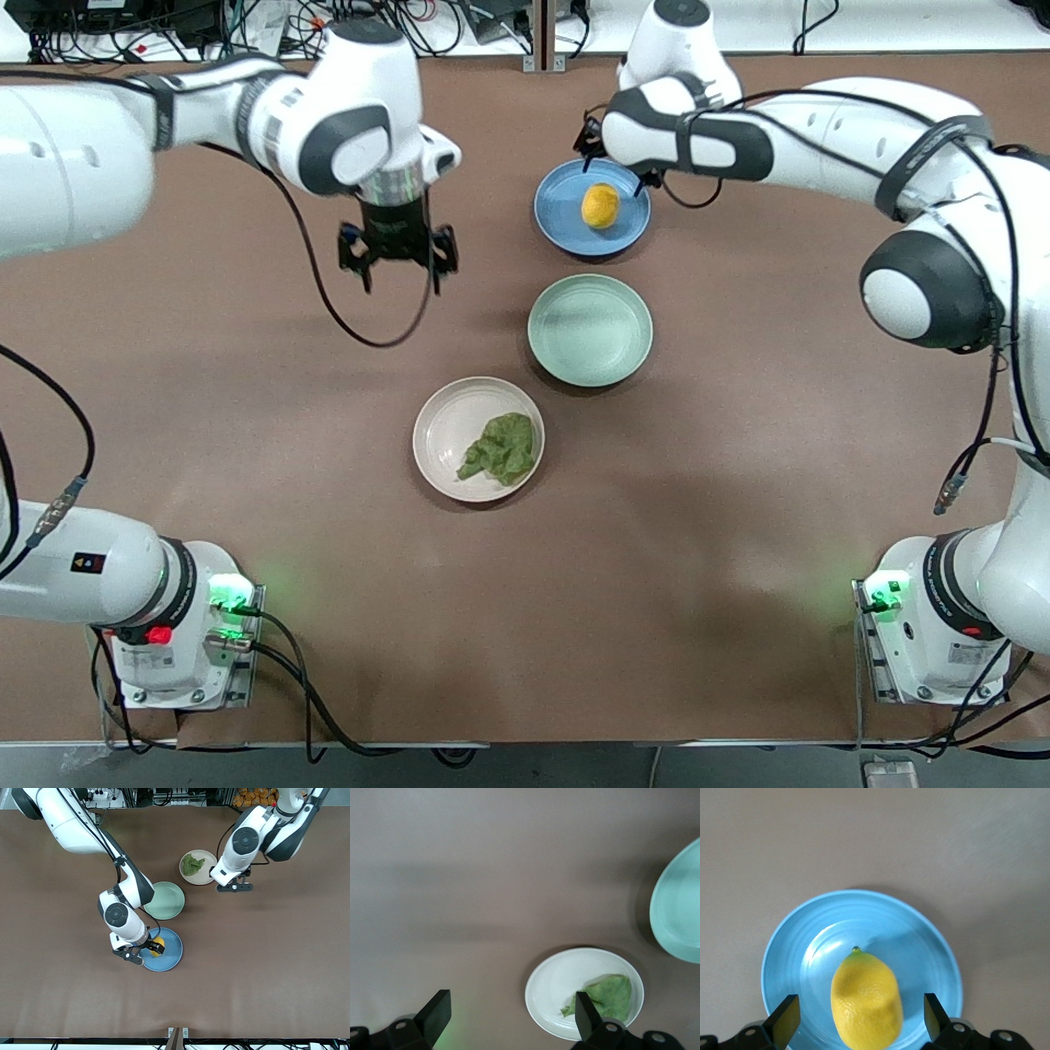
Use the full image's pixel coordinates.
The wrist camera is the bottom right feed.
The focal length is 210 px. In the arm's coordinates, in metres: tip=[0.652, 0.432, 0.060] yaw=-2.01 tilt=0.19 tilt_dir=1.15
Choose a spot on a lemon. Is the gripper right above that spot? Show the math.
Lemon: pixel (866, 1000)
Where the gripper would land: (862, 996)
Offset right in the image ≈ 0.003 m
Offset up in the image ≈ -0.002 m
Image right, in the arm's axes = (cos(yaw), sin(yaw)) = (cos(-2.01), sin(-2.01)) = (-0.425, -0.905)
Image up, in the arm's axes = (-sin(yaw), cos(yaw)) = (0.905, -0.425)
Move = offset right · image right + offset up · image up = 0.003 · (-0.425, -0.905) + (-0.002) · (0.905, -0.425) = (-0.003, -0.002) m
Goal = tip + move = (0.652, 0.432) + (-0.003, -0.002) = (0.649, 0.430) m
Distance to move = √((-0.003)² + (-0.002)²) = 0.004 m
Lined up (within 0.02 m)? 0.004 < 0.02, so yes
